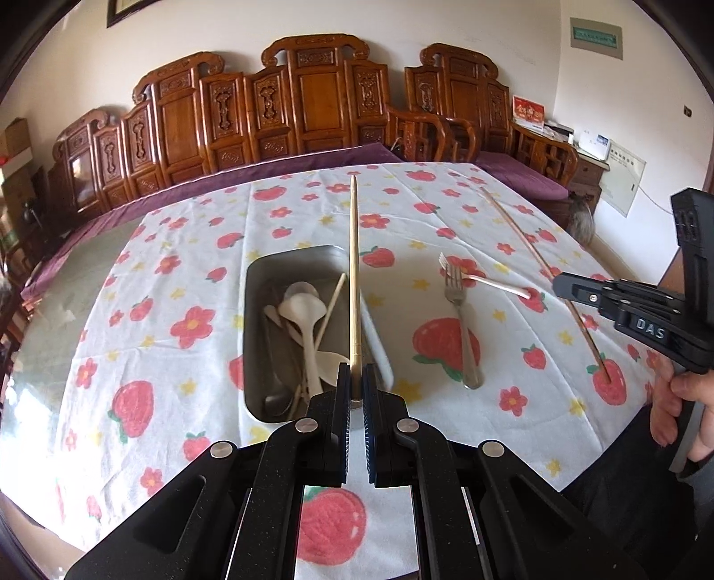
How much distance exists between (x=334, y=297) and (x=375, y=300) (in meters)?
0.054

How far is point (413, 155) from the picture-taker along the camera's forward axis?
3.318 feet

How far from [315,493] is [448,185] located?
2.213ft

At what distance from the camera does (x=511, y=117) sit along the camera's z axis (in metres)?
1.217

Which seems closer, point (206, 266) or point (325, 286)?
point (325, 286)

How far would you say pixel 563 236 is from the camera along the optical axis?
47.6 cm

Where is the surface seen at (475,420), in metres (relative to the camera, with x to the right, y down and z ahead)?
(0.116, 0.114, 0.232)

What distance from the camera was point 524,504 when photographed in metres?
0.045

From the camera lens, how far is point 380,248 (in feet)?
1.380

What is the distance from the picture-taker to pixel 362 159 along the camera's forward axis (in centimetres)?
105.1

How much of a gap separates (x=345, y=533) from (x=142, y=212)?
128.9 cm

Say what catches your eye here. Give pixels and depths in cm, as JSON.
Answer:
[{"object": "metal tray", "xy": [250, 338], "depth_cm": 26.2}, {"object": "tabletop", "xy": [187, 285], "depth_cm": 36.9}]

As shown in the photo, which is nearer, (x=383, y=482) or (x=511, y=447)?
(x=383, y=482)

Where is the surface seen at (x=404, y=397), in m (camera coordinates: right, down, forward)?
(0.047, 0.092, 0.254)

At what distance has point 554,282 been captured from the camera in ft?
0.586

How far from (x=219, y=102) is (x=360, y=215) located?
43.98 inches

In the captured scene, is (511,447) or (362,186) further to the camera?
(362,186)

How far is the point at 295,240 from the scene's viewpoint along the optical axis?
1.437 ft
